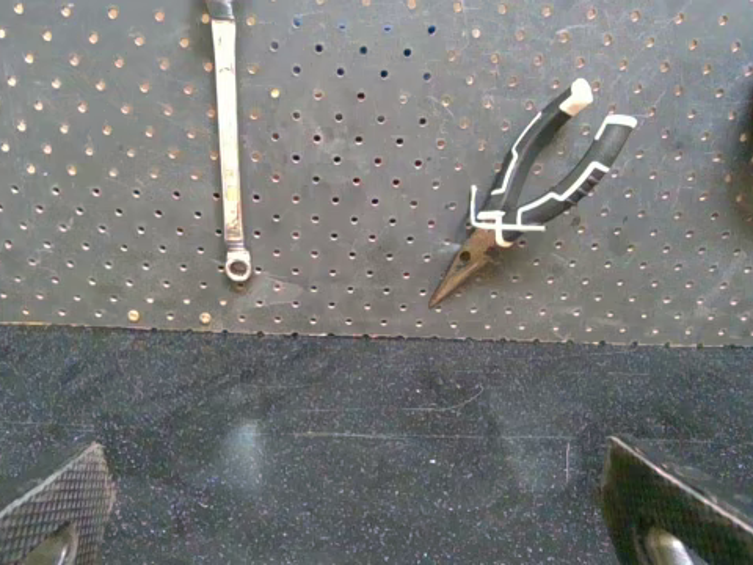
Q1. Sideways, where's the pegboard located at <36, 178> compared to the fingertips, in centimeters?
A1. Left by 21.3cm

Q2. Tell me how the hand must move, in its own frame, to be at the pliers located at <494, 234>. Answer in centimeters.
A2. Right by 8.0cm, down by 3.9cm, forward by 23.1cm

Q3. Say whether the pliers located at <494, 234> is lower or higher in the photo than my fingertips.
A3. Higher

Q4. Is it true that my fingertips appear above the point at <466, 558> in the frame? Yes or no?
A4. Yes

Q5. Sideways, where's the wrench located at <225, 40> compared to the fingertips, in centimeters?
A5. Left by 8.3cm

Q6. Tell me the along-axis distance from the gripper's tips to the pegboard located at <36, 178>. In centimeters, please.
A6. 23.9cm

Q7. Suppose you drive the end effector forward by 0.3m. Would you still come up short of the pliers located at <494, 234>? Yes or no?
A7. No

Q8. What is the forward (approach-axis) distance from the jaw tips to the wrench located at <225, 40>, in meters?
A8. 0.246m

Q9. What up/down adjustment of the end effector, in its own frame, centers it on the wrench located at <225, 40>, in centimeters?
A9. Up by 7.0cm

